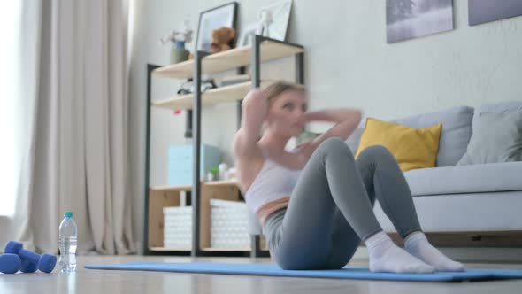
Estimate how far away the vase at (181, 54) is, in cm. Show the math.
Opposite edges: (179, 41), (179, 62)
Real span ~ 17.1 cm
Span in the image = 62 - 41 = 21 px
Focal length ~ 680 px
Distance from the camera = focal length * real span / span in the image = 680 * 17.1 / 21 = 553.7 cm
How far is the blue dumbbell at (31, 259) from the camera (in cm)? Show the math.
Opposite edges: (0, 257), (56, 257)
Real span ~ 20.5 cm
Span in the image = 56 - 0 = 56 px
Distance from the camera = focal length * real span / span in the image = 680 * 20.5 / 56 = 248.9 cm
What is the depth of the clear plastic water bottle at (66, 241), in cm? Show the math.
Opposite edges: (68, 211), (66, 271)
Real span ~ 23.6 cm
Span in the image = sqrt((68 - 66)**2 + (271 - 211)**2) = 60 px
Distance from the camera = focal length * real span / span in the image = 680 * 23.6 / 60 = 267.5 cm
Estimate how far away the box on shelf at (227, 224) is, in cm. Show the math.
Opposite edges: (230, 200), (230, 250)
Real span ~ 34.8 cm
Span in the image = 250 - 200 = 50 px
Distance from the camera = focal length * real span / span in the image = 680 * 34.8 / 50 = 473.3 cm
